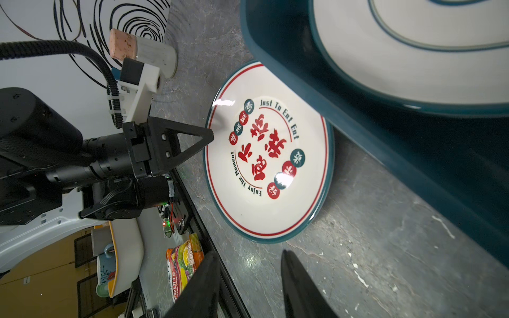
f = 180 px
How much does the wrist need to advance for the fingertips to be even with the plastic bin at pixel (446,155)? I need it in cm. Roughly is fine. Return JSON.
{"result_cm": 4}
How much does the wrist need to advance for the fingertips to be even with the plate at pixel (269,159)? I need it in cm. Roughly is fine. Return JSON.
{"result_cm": 13}
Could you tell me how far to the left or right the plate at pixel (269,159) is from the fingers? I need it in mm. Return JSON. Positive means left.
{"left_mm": -28}
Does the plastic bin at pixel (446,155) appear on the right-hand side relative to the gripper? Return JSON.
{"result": true}
